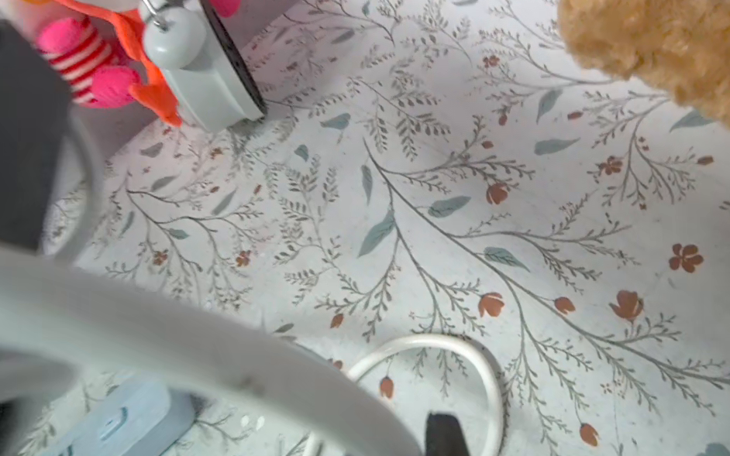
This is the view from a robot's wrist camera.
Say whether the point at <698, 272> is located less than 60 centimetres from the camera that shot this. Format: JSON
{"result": true}
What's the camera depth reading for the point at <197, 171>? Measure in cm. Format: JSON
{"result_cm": 51.7}
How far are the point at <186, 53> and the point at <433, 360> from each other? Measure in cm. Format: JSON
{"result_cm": 28.8}
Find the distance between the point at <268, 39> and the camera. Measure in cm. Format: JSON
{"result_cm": 60.0}
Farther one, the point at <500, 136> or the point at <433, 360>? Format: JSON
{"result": "point at <500, 136>"}
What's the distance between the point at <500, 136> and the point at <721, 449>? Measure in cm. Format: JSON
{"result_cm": 21.9}
